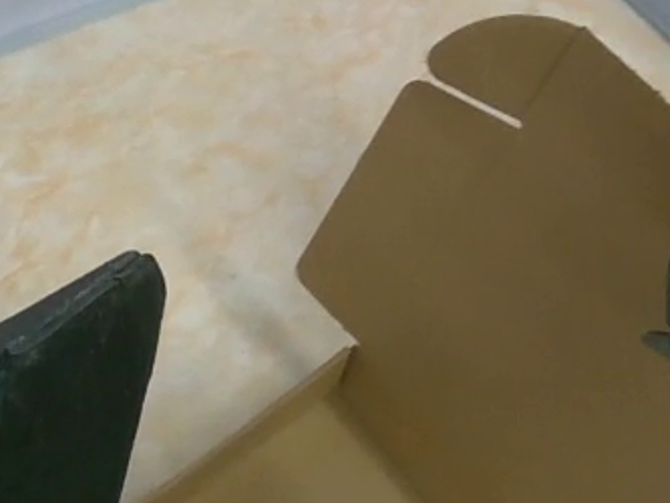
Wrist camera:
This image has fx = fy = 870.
[request] closer one? the spot at [210, 210] / the spot at [433, 117]
Reply in plain English.
[reply] The spot at [433, 117] is in front.
[request] Which has the lower depth value, the spot at [256, 47] or the spot at [85, 363]? Reply in plain English.
[reply] That's the spot at [85, 363].
[request] Can you tell how far the spot at [214, 228] is from the camera? Round it. Reply in plain English.
[reply] Roughly 61 cm from the viewpoint.
[request] In this photo, does the spot at [228, 228] lie less than 30 cm from the point the shot was taken from? Answer yes or no.
[reply] no
[request] 90 cm: is the spot at [186, 367] farther than that from the camera? Answer yes or no.
[reply] no
[request] Between the spot at [210, 210] and the spot at [85, 363], how far is it? Round it. Reply in plain English.
[reply] Approximately 50 cm.
